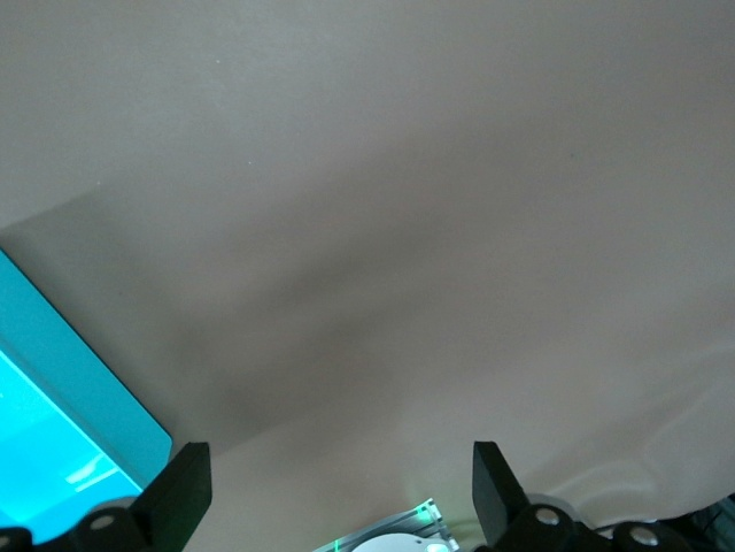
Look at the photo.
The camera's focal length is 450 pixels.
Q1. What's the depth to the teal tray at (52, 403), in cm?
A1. 39.6

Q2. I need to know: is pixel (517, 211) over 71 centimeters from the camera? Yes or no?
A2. no

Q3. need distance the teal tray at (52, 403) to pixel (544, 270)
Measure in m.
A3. 0.533

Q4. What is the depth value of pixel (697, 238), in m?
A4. 0.557

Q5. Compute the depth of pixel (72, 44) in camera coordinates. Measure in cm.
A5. 38.9

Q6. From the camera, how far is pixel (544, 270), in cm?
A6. 54.1

